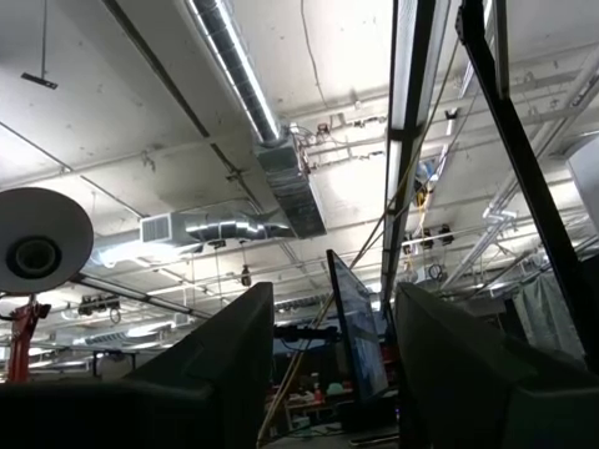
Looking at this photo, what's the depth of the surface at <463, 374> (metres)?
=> 0.070
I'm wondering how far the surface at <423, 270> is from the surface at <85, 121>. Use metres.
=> 4.030
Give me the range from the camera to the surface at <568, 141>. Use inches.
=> 141.1
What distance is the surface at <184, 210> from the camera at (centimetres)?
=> 373.6
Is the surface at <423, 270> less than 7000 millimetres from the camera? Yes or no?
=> yes
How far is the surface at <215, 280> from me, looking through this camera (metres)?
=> 5.113
